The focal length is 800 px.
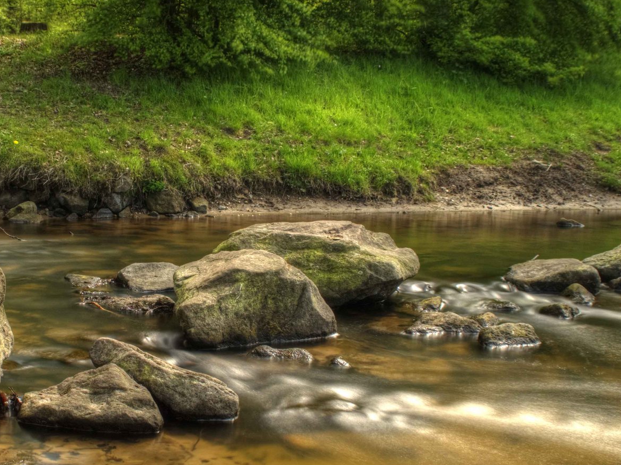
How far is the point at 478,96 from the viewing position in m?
24.2

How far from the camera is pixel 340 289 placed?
8.44 meters

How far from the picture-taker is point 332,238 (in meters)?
9.00

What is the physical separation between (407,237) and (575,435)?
9137mm

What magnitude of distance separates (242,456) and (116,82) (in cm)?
1663

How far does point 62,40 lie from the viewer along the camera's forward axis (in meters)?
20.8

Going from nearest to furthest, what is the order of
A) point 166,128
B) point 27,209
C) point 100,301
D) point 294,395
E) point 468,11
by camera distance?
point 294,395
point 100,301
point 27,209
point 166,128
point 468,11

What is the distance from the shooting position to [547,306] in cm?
907

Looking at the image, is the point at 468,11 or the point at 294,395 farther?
the point at 468,11

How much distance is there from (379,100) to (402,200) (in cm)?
431

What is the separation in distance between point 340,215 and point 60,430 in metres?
13.3

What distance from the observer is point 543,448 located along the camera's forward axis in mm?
5045

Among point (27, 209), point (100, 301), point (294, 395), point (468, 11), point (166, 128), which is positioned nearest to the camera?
point (294, 395)

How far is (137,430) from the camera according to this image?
477 cm

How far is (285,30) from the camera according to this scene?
2104cm

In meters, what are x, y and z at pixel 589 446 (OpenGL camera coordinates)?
(1.67, -1.30, -5.13)

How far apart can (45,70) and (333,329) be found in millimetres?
14808

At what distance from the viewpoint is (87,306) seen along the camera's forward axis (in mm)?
8188

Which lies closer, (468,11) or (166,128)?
(166,128)

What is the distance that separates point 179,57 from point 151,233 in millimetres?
7429

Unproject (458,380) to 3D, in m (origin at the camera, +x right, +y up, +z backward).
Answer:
(1.12, -1.14, -6.35)

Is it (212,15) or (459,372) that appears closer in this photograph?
(459,372)

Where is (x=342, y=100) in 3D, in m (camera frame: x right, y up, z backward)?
(0.80, 3.55, -21.78)
